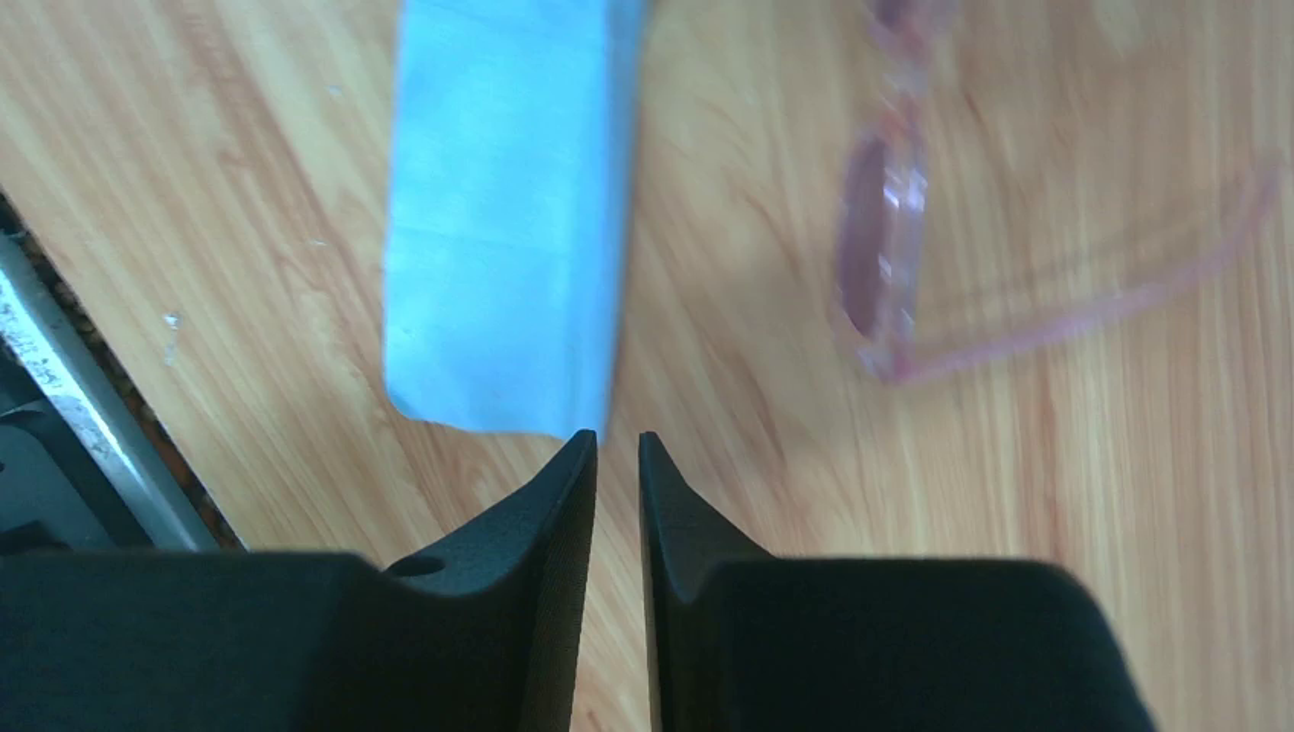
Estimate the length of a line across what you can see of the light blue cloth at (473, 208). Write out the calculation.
Actual size ≈ 6.2 cm
Opposite edges: (391, 203), (624, 220)
Size in pixels = √((624 - 391)² + (220 - 203)²) = 234 px
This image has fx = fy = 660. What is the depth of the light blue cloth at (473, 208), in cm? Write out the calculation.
Distance = focal length · actual size / size in pixels = 660 · 6.2 / 234 = 17.5 cm
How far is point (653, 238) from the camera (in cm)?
18.7
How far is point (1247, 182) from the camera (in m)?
0.204
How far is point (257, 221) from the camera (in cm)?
17.2
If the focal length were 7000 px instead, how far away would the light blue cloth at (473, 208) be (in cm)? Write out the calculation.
Distance = focal length · actual size / size in pixels = 7000 · 6.2 / 234 = 185.5 cm
